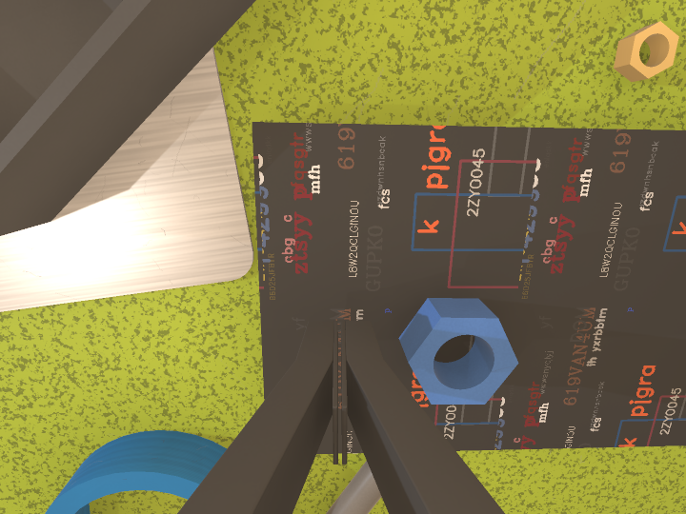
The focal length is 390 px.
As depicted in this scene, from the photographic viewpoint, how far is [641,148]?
13.0 cm

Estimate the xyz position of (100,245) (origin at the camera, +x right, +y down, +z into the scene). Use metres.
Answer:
(-0.096, -0.005, 0.156)

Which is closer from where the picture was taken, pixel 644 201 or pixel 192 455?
pixel 644 201

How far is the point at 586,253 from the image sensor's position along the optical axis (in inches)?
5.49

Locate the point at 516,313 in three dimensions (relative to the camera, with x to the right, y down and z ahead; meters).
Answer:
(0.064, 0.021, 0.145)

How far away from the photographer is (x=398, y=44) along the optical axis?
143 millimetres

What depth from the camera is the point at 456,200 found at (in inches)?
5.19

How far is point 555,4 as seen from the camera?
142 mm

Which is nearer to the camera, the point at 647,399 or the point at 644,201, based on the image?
the point at 644,201

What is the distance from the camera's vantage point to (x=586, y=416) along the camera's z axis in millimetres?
159

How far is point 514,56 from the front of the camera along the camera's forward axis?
14.6cm

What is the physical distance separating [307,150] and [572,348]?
122mm

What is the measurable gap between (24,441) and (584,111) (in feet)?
0.916

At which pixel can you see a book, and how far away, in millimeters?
(497, 241), 137 millimeters

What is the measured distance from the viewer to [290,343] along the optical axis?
5.65 inches

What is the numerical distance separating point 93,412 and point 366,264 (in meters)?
0.145

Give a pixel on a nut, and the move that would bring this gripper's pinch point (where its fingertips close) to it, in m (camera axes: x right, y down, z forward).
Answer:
[465, 371], offset (0.045, 0.012, 0.014)

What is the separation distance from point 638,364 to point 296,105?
0.165m

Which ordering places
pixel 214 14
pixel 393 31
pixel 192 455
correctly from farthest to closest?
pixel 192 455 → pixel 393 31 → pixel 214 14
